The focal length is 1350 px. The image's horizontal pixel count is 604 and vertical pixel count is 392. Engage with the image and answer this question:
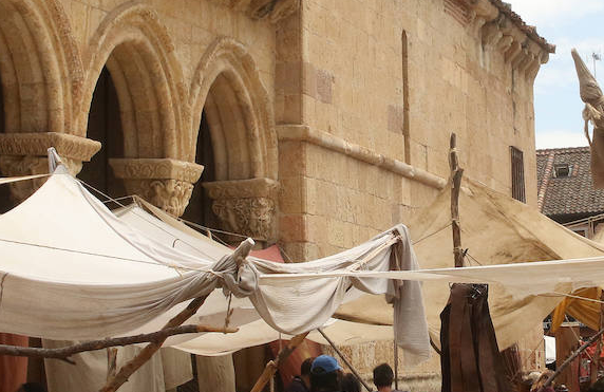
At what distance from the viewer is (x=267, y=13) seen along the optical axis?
43.2 ft

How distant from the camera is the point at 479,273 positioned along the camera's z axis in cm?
615

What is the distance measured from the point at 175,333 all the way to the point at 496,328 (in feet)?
13.7

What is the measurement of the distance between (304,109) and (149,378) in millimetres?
3565

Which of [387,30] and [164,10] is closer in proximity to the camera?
[164,10]

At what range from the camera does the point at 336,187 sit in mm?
13905

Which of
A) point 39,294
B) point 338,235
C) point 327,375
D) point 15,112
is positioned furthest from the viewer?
point 338,235

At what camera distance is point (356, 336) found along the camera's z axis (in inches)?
413

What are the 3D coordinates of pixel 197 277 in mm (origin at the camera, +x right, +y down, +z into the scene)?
(-447, 353, 5968)

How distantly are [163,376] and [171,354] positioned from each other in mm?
236

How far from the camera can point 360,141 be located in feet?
47.8

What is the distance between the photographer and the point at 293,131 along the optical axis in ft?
43.3

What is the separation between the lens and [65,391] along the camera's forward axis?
10.1 meters

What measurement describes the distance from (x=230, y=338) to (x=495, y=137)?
1086cm

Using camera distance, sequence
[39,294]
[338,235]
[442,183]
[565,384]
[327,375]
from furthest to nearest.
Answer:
[565,384] → [442,183] → [338,235] → [327,375] → [39,294]

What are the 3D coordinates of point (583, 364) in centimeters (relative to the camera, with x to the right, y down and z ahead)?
(466, 280, 2214)

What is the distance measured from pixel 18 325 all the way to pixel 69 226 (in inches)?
49.4

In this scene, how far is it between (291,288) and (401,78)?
30.8 ft

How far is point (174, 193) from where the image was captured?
1180 centimetres

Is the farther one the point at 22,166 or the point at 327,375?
the point at 22,166

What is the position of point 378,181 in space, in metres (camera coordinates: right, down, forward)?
(0.84, -0.16, 14.90)

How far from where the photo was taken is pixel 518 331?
970cm

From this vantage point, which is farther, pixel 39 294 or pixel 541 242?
pixel 541 242
